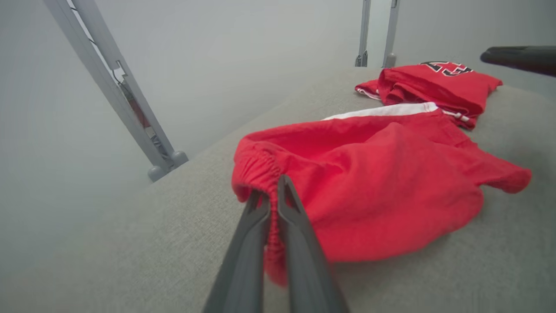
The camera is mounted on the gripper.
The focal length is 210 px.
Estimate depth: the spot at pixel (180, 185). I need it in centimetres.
About 31.6 centimetres
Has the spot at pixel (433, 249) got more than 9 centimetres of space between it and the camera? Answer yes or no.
Yes
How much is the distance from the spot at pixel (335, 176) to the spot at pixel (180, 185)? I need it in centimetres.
About 26.1 centimetres
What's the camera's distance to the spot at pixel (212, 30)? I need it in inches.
About 22.1 inches
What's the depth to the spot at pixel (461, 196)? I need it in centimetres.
About 15.7 centimetres
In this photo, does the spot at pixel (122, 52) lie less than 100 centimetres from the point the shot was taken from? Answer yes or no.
Yes
